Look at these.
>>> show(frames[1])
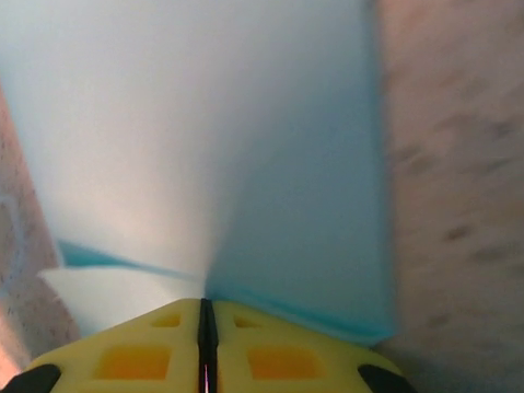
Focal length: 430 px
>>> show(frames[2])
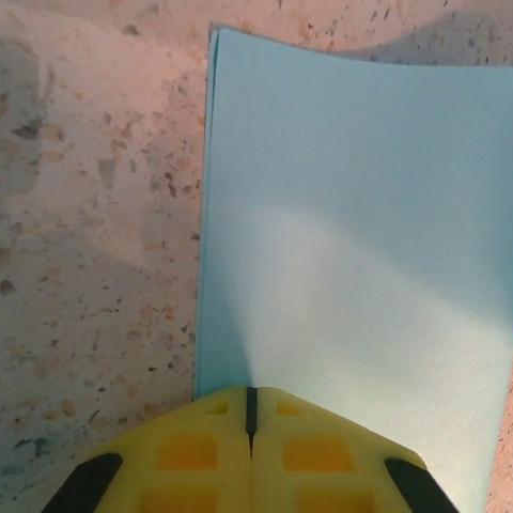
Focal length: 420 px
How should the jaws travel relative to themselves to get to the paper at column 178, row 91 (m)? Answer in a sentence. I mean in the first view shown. That's 0.006 m left, 0.047 m up and 0.013 m forward.
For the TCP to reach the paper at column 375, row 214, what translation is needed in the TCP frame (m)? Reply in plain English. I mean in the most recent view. 0.029 m right, 0.037 m up and 0.026 m forward in the gripper frame.
